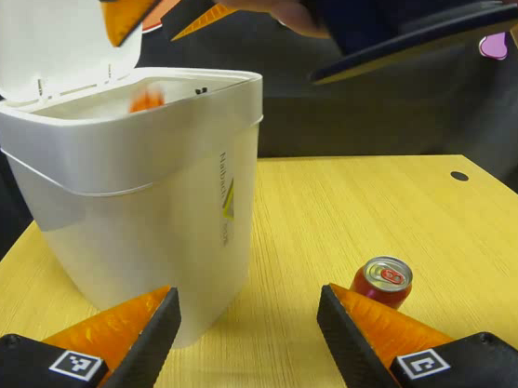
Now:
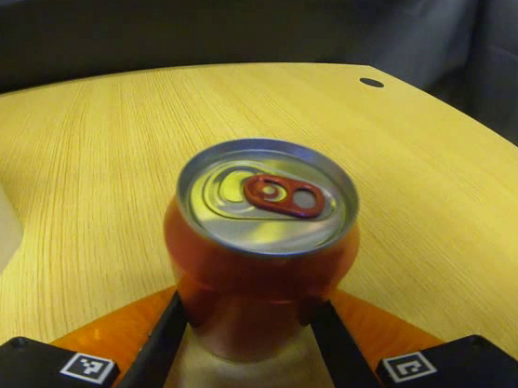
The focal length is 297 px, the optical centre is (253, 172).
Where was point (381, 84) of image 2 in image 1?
[466, 177]
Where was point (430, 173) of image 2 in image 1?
[478, 253]
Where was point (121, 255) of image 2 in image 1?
[306, 286]
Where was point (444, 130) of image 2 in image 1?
[503, 218]
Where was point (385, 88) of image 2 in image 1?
[468, 181]
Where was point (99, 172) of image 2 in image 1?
[285, 238]
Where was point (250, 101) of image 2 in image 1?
[373, 194]
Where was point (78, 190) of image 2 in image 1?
[274, 248]
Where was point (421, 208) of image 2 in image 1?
[464, 276]
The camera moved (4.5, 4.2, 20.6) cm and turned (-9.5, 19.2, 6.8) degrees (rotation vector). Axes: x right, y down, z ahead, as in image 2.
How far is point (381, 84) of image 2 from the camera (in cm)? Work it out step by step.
Match in image 1: (466, 177)
Lens distortion: too large to triangulate
Estimated depth ≈ 53.7 cm
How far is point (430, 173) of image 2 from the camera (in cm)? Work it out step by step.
Match in image 1: (478, 253)
Lens distortion: too large to triangulate
Estimated depth ≈ 28.4 cm
